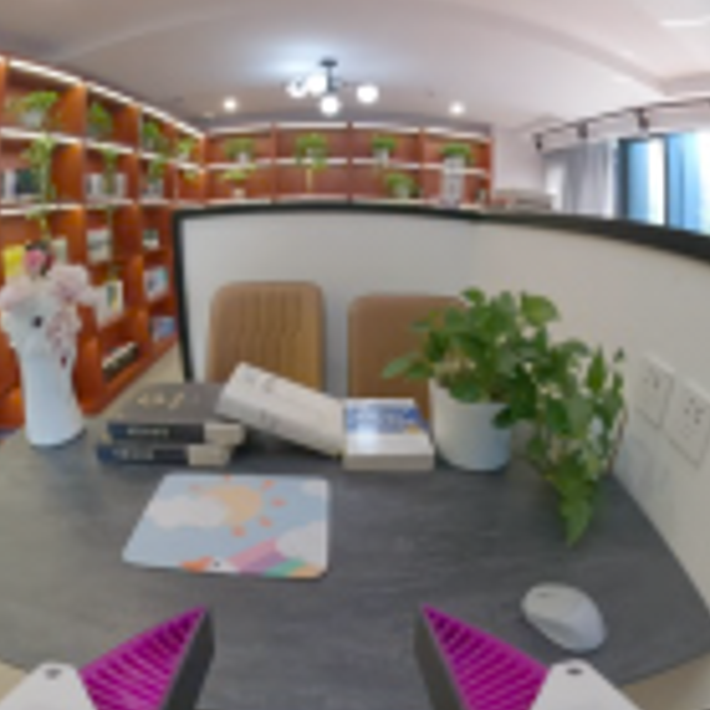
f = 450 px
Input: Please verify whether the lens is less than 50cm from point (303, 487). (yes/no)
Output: no
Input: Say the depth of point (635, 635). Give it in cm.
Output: 34.2cm or so.
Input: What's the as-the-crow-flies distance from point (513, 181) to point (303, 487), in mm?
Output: Looks like 4739mm.
